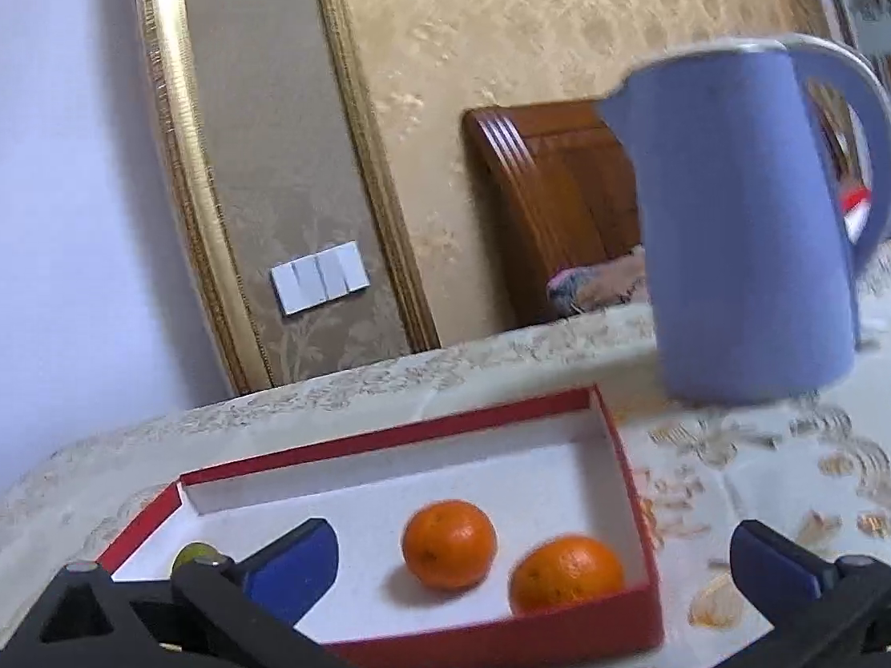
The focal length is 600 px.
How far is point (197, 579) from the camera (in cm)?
7.7
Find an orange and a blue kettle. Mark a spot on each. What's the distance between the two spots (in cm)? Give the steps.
Orange: pixel (450, 537), depth ≈ 25.7 cm
Blue kettle: pixel (752, 263), depth ≈ 35.3 cm
Gap across the image ≈ 22.6 cm
Depth gap = 35.3 - 25.7 = 9.6 cm
Straight-line distance = sqrt(gap across the image^2 + depth gap^2) = sqrt(22.6^2 + 9.6^2) = 24.6 cm
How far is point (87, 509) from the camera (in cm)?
47.0
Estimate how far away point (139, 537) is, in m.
0.335
